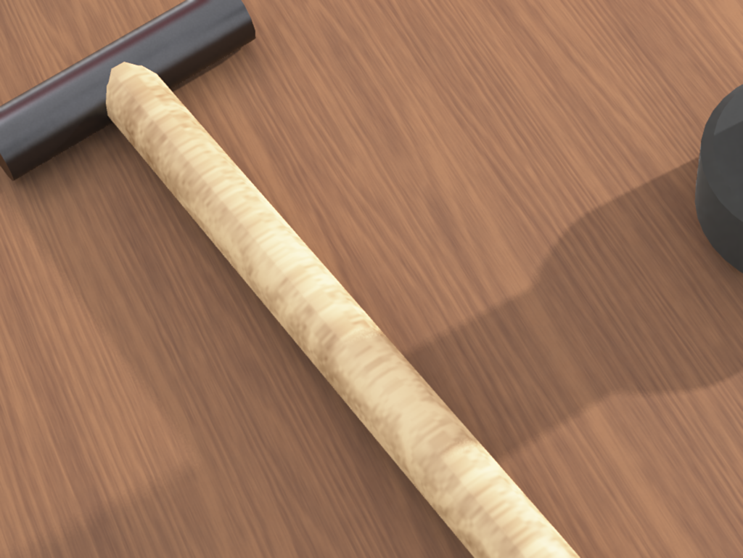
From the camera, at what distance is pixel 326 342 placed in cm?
51.1

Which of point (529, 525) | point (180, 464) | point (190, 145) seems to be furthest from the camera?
point (190, 145)

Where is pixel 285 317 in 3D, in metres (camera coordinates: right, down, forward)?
(-0.029, 0.013, 0.523)

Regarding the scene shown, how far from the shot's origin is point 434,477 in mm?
480

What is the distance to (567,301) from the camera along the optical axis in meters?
0.538

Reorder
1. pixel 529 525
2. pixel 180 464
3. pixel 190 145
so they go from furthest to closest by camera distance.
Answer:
pixel 190 145, pixel 180 464, pixel 529 525

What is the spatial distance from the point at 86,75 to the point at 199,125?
4.9 cm

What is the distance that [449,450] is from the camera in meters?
0.482

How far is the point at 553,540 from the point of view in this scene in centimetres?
46.4

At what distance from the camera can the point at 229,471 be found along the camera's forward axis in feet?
1.686

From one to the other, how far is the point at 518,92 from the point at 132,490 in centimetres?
21.1

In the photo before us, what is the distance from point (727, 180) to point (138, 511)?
0.224 m

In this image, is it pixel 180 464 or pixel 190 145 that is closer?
pixel 180 464

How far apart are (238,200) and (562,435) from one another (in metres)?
0.140

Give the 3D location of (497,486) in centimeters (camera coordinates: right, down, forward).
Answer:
(3.9, 6.4, 47.4)

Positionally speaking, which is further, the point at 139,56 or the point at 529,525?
the point at 139,56

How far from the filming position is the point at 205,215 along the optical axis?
1.802ft

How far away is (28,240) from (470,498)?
0.676ft

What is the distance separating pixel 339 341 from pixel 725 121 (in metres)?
0.153

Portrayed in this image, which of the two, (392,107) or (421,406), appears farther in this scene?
(392,107)

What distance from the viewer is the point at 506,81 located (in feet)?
1.957

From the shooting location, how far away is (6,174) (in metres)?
0.596

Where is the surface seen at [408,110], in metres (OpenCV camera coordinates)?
(0.014, -0.064, 0.593)
